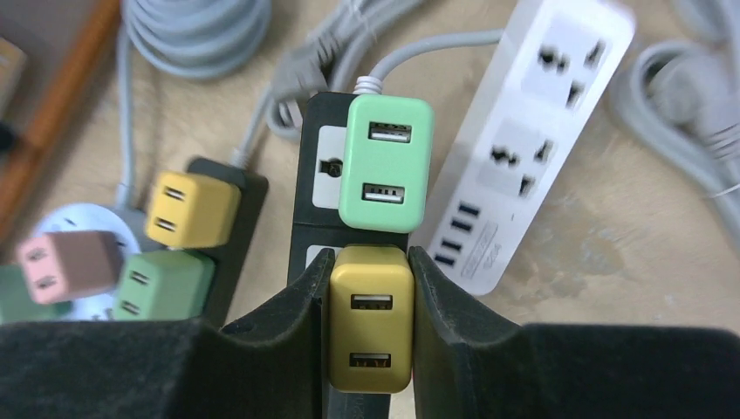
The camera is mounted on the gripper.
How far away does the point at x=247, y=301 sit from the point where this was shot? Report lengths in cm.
It's 27.9 cm away.
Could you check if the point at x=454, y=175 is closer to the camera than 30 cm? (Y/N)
Y.
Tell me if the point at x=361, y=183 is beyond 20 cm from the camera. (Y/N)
N.
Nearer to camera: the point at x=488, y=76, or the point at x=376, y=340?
The point at x=376, y=340 is closer to the camera.
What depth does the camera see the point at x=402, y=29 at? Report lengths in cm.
It's 26.3 cm away.
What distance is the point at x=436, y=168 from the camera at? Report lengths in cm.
The depth is 25.5 cm.
